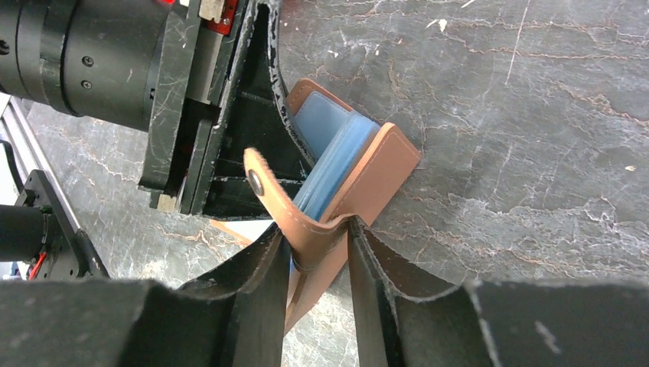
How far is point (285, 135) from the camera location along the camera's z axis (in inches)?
5.96

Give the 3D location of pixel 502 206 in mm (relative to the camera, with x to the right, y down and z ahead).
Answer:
(91, 11, 167)

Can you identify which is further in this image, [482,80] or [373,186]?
[482,80]

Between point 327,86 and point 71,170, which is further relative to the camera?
point 71,170

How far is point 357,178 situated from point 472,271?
3.24 inches

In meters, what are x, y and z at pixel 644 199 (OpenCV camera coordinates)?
(0.138, 0.007, 0.141)

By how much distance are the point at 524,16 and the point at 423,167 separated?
0.317 ft

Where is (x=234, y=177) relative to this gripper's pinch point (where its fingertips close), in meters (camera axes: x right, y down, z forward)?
(-0.039, -0.020, 0.002)

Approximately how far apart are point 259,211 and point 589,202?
0.510ft

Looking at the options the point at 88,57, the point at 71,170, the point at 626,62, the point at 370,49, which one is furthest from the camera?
the point at 71,170

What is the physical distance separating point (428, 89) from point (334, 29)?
8.9 centimetres

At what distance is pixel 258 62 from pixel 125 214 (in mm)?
276

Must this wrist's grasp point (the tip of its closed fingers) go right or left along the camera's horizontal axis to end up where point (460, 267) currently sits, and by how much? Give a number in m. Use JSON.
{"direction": "right", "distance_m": 0.073}

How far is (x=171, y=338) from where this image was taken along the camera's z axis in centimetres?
4.1

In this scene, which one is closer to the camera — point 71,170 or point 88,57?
point 88,57

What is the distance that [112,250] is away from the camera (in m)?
0.331

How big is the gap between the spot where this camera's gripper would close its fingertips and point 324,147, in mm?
39

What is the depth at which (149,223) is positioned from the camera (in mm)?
307

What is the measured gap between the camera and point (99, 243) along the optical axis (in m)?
0.345

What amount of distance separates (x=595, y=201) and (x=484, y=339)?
158 millimetres

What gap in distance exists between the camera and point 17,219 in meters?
0.354

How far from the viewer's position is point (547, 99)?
0.165 m

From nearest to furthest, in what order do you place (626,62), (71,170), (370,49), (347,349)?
(626,62) < (347,349) < (370,49) < (71,170)

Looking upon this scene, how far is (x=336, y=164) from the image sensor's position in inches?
5.61

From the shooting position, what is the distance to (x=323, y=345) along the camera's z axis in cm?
20.3

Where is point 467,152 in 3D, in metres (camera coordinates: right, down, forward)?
(0.079, -0.017, 0.180)

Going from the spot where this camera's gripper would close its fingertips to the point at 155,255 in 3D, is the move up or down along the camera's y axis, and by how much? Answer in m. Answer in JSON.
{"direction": "down", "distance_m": 0.047}
